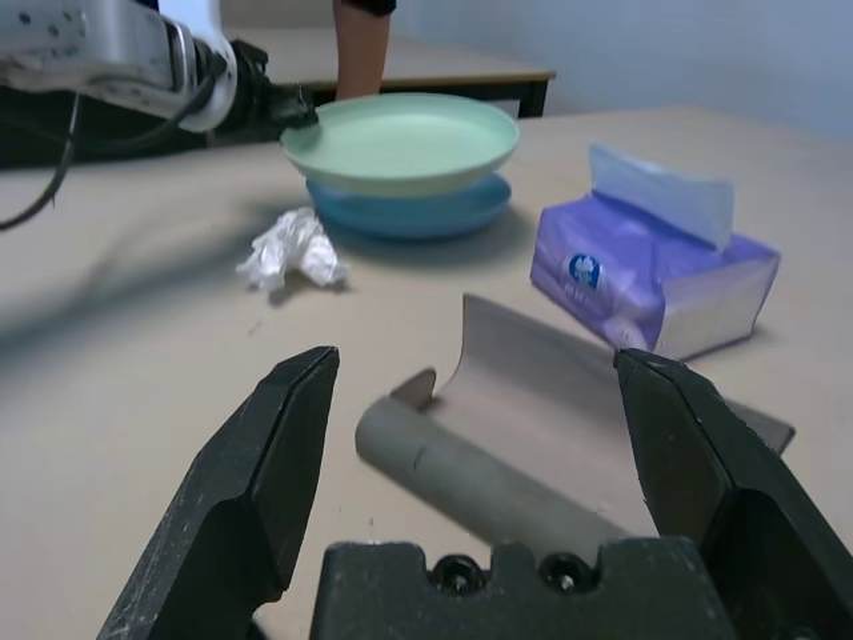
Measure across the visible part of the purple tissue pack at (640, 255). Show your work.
Physical size ~ 14.6 cm
Endpoints: (539, 228), (768, 290)
Apparent size = sqrt((768 - 539)**2 + (290 - 228)**2) = 237 px
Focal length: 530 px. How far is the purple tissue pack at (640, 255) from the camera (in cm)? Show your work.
Distance from the camera = focal length * physical size / apparent size = 530 * 14.6 / 237 = 32.6 cm
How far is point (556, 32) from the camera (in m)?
1.776
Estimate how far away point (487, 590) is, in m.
0.056
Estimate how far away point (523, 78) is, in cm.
137.1
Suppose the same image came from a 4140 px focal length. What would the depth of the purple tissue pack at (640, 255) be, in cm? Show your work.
Distance from the camera = focal length * physical size / apparent size = 4140 * 14.6 / 237 = 255.0 cm
